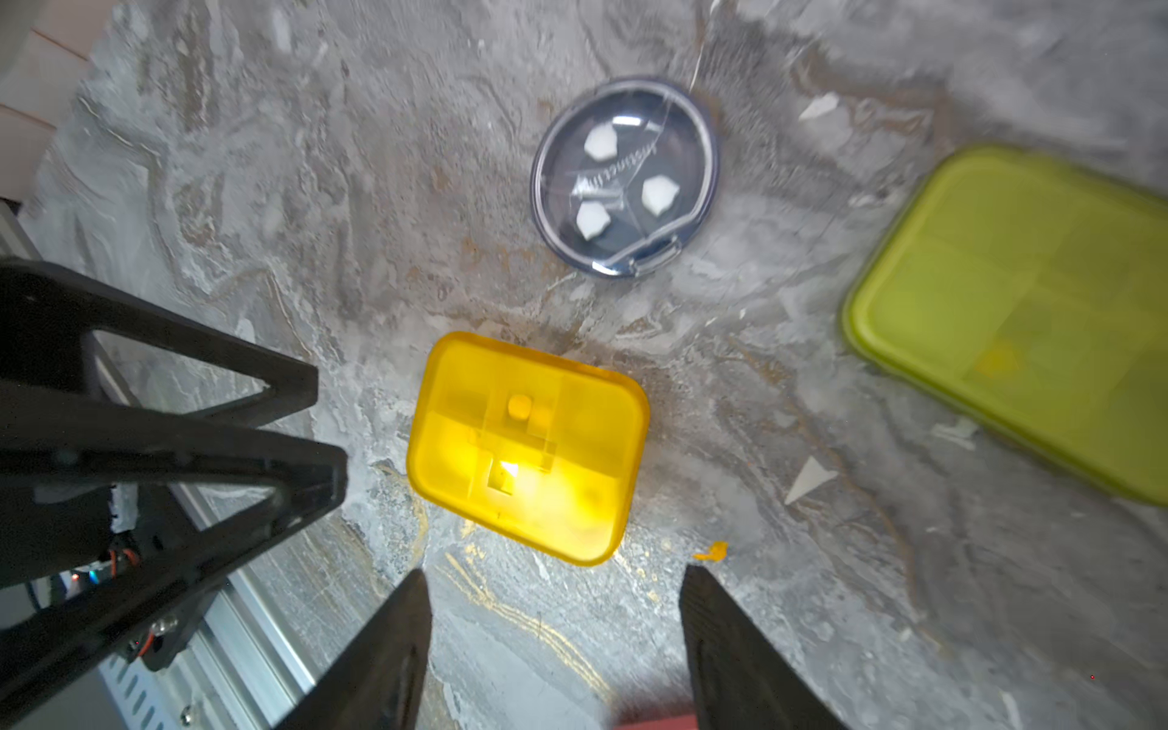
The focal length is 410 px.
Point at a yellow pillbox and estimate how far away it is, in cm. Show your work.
Position in the image: (528, 446)
Opposite edges: (414, 419), (636, 479)
Span in pixels = sqrt((636 - 414)^2 + (479 - 419)^2) = 230 px
Real span: about 9.4 cm
Distance from the camera = focal length * real span / span in pixels = 410 * 9.4 / 230 = 16.8 cm
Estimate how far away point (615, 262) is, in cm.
16.2
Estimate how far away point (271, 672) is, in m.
0.220
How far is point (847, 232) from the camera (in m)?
0.151
